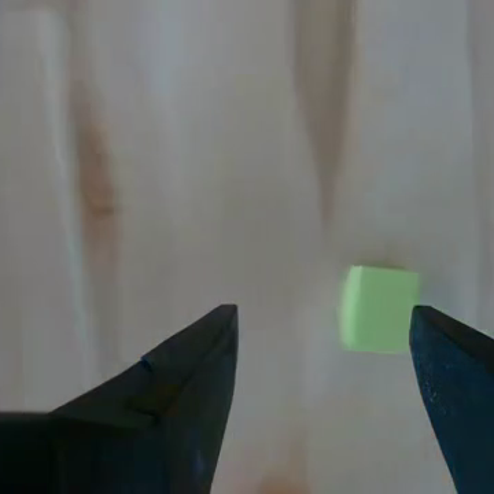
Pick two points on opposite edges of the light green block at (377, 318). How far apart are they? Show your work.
Real span ≈ 3.8 cm
Edges: (375, 352), (382, 267)
Apparent span = √((382 − 375)² + (352 − 267)²) = 85 px
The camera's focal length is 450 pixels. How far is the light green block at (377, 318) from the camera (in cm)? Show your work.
Depth = focal length × real span ÷ apparent span = 450 × 3.8 ÷ 85 = 20.1 cm
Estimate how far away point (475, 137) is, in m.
0.203
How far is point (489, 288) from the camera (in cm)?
21.2
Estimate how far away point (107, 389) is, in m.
0.065
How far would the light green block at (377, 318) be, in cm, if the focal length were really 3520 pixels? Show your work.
Depth = focal length × real span ÷ apparent span = 3520 × 3.8 ÷ 85 = 157.4 cm
